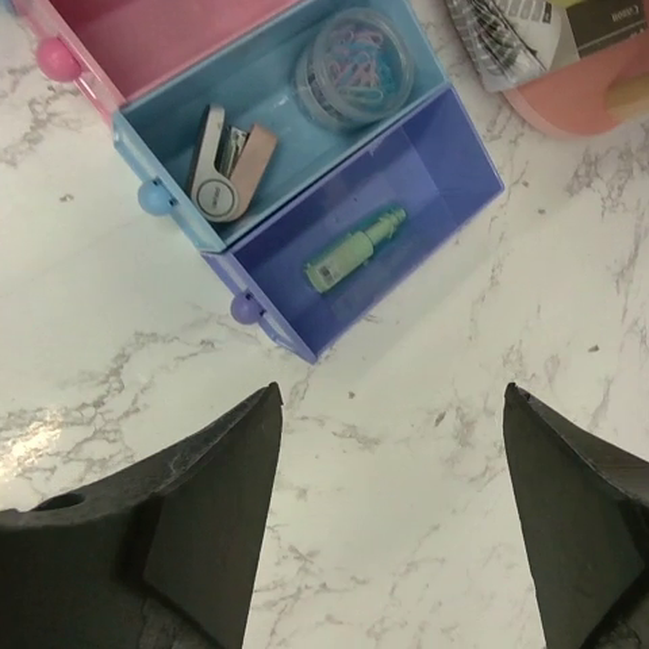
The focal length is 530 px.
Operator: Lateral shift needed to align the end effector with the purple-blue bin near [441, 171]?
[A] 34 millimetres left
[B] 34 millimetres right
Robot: B
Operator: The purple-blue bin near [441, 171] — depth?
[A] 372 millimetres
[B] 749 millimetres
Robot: A
